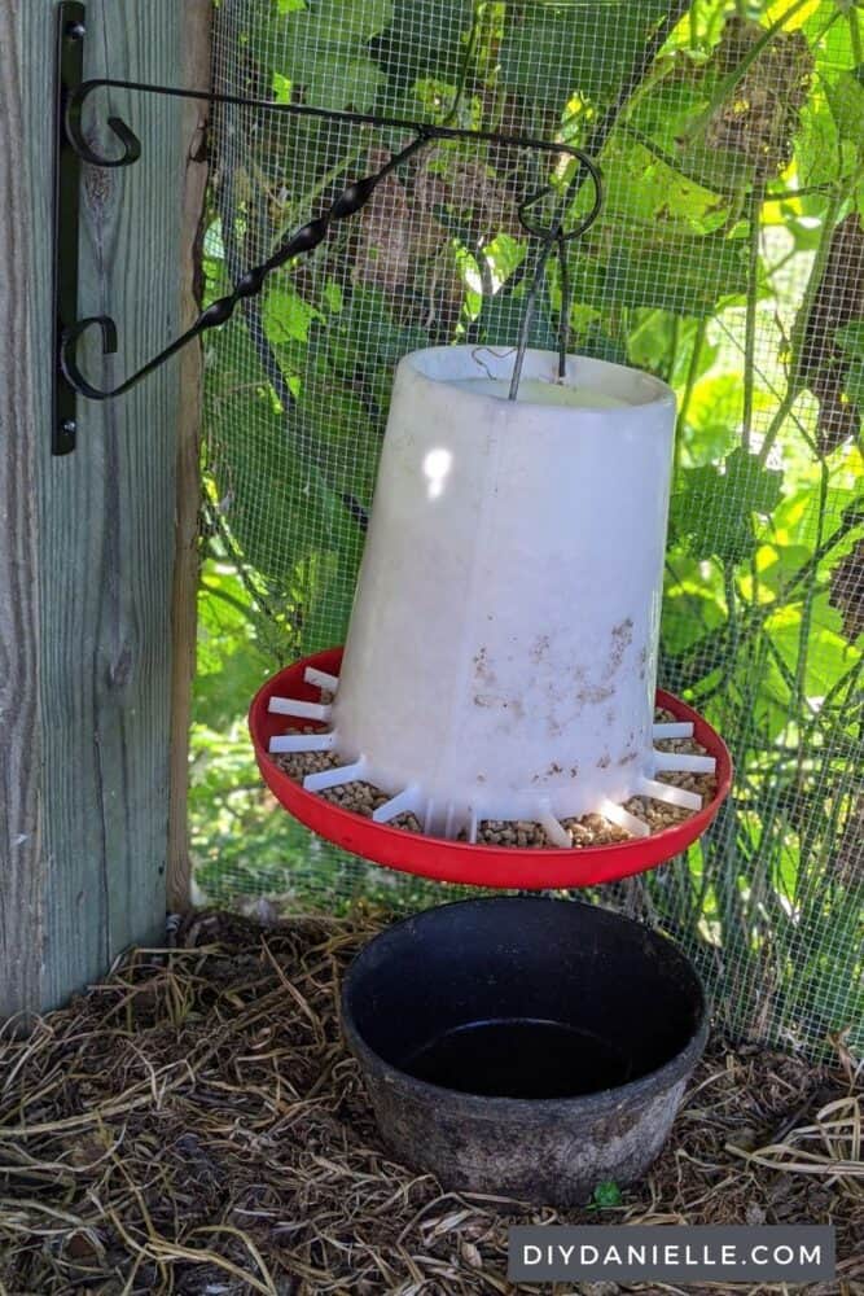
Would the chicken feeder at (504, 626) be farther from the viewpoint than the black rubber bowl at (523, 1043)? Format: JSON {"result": false}
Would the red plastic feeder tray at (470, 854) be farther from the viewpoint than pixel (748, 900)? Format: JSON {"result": false}
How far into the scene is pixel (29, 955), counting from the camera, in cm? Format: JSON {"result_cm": 156.7}
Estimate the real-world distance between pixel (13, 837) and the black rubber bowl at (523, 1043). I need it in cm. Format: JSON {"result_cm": 39.5}
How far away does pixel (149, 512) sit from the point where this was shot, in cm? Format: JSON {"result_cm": 157.6}
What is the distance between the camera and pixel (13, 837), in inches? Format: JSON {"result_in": 59.7}
